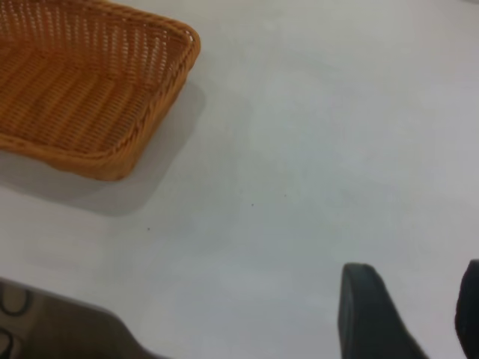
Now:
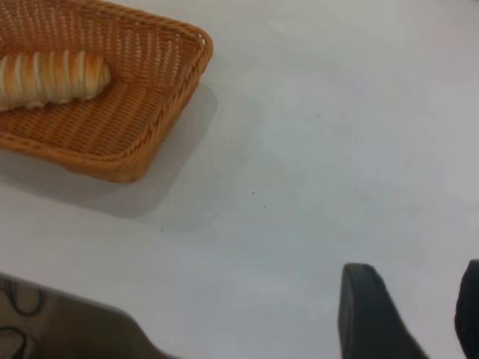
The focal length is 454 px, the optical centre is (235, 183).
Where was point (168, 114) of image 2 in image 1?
[155, 112]
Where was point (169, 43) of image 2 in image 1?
[156, 39]
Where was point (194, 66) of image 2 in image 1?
[182, 63]
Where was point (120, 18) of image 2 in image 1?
[107, 14]
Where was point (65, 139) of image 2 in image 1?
[51, 136]
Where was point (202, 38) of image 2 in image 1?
[189, 35]
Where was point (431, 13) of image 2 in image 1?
[419, 12]
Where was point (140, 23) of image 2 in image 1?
[127, 19]
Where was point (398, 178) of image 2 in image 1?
[386, 176]
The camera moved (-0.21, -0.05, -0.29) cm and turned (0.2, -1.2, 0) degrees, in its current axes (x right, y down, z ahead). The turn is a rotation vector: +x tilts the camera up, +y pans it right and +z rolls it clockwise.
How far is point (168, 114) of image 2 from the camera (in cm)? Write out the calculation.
In image 1: (155, 112)
Lens distortion: small
Without the rotation = (155, 112) rotated by (-0.2, 1.2, 0) degrees = (165, 114)
Disparity in x = 165 - 168 = -3 px, too small to triangulate
Depth by eye ≈ 43.0 cm
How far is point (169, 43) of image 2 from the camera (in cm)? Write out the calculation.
In image 1: (156, 39)
Lens distortion: small
Without the rotation = (156, 39) rotated by (-0.2, 1.2, 0) degrees = (166, 41)
Disparity in x = 166 - 169 = -3 px, too small to triangulate
Depth by eye ≈ 49.4 cm
